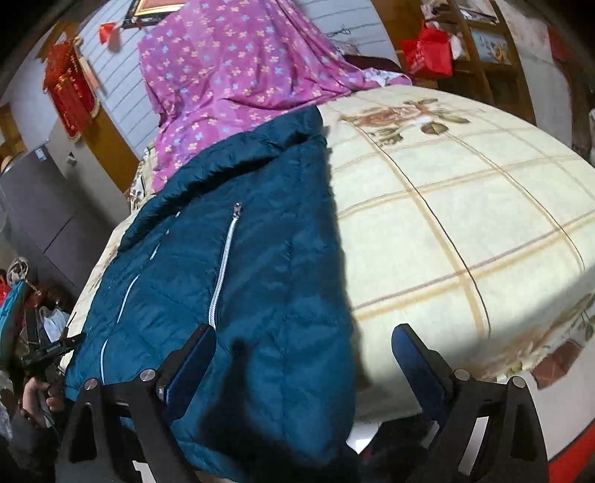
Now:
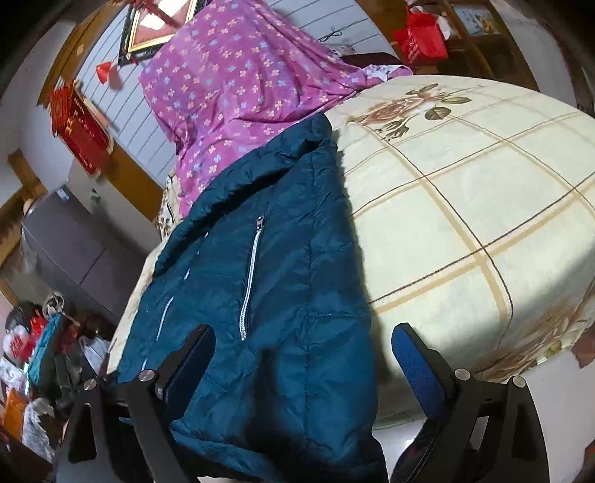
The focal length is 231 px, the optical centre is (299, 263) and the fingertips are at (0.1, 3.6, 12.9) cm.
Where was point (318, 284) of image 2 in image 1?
[298, 285]
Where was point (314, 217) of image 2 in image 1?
[296, 212]
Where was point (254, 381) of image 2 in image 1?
[225, 380]
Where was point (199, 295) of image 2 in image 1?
[167, 279]
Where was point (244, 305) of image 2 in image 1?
[215, 296]
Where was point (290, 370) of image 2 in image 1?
[266, 373]
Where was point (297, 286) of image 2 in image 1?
[276, 283]
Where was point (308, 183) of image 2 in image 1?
[293, 176]
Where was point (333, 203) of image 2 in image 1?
[318, 201]
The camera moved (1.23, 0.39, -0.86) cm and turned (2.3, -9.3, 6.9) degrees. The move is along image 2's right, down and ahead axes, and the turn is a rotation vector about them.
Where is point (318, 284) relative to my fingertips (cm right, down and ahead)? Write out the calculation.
In image 1: (298, 285)
Lens distortion: small
Corrected for the turn = (298, 285) rotated by (-2.3, 9.3, -6.9) degrees = (339, 292)
Parallax in x = 339 - 318 = 21 px
Pixels from centre = 339 - 299 = 40 px
Depth = (focal length × move right - pixels from centre × move ahead) / parallax = (231 × 1.23 - 40 × (-0.86)) / 21 = (284.13 - (-34.4)) / 21 = 318.53 / 21 = 15.2 cm
Right of the camera = (x - centre x) × depth / focal length = (318 - 299) × 15.2 / 231 = 1.3 cm
Down from the camera = (y - centre y) × depth / focal length = (284 - 263) × 15.2 / 231 = 1.4 cm
Offset = (right, down, depth) - fingertips = (1.3, 1.4, 15.2) - (0.1, 3.6, 12.9) = (1.2, -2.2, 2.3) cm
If I closed now, would that point be between the fingertips? no
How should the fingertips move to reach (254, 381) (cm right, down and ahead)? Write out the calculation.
In image 1: (225, 380)
Lens distortion: too large to triangulate
Estimated depth ≈ 12.0 cm
Right of the camera ≈ -2.6 cm
Down from the camera ≈ 6.9 cm
Offset = (right, down, depth) - fingertips = (-2.6, 6.9, 12.0) - (0.1, 3.6, 12.9) = (-2.7, 3.3, -0.9) cm
If I closed now, would that point be between the fingertips? no
